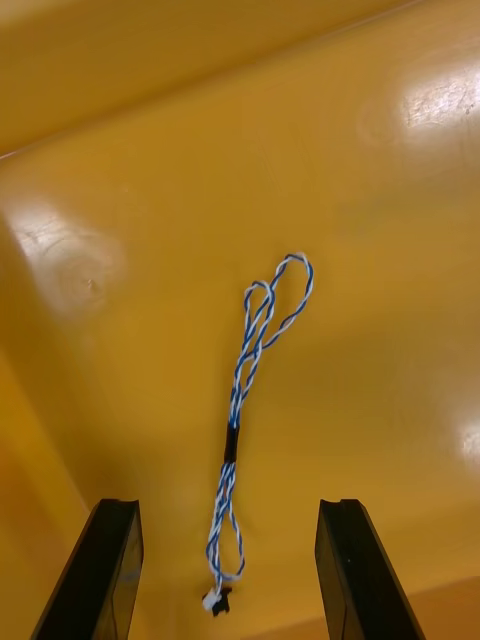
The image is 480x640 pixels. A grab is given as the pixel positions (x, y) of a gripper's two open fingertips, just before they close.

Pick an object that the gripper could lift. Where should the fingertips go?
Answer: [[202, 428], [262, 432]]

